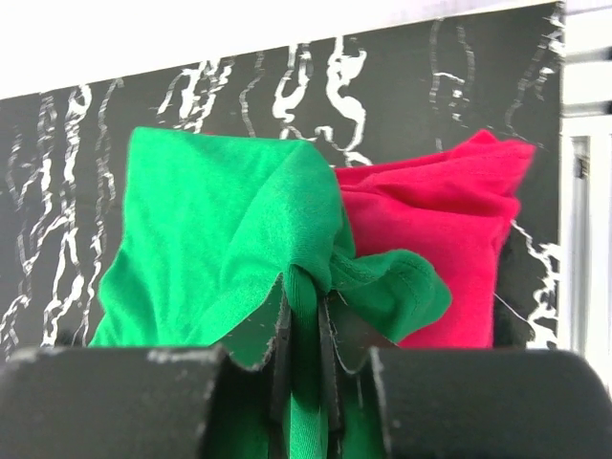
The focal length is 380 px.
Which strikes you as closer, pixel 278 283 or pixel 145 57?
pixel 278 283

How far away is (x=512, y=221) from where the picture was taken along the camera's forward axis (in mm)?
196

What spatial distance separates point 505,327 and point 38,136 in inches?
16.88

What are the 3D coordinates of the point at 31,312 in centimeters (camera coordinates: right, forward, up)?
(-26.0, 34.5, -7.3)

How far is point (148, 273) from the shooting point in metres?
0.242

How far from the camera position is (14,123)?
379 mm

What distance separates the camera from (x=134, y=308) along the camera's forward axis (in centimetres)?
24.6

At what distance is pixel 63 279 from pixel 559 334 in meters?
0.374

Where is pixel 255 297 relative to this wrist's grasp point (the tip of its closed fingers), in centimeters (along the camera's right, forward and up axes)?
(-2.2, 1.8, -0.9)

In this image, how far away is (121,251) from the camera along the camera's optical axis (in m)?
0.255

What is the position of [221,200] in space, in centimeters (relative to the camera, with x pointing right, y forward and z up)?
(-5.0, 21.1, 1.9)

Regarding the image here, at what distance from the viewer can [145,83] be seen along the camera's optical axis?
31.0 cm

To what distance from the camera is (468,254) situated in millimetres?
173

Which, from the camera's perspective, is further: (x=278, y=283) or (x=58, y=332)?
(x=58, y=332)

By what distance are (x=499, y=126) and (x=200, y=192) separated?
17.2 centimetres

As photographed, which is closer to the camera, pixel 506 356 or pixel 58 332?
pixel 506 356

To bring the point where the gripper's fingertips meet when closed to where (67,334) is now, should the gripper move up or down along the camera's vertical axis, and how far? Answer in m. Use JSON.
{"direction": "down", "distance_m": 0.069}

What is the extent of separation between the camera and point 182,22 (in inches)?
11.58

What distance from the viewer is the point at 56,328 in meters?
0.329

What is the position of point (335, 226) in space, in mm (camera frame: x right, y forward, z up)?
(9, 135, 3)

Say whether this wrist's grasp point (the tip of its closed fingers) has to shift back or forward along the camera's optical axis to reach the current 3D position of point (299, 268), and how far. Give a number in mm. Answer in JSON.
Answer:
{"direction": "back", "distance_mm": 31}

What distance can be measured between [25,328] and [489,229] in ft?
1.315

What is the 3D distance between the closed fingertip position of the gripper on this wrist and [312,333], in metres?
0.041

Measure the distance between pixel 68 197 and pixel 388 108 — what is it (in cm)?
29.3

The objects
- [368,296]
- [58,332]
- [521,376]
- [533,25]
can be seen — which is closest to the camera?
[521,376]

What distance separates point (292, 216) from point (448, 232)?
8.6 cm

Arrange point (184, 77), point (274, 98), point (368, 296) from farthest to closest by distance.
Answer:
point (184, 77)
point (274, 98)
point (368, 296)
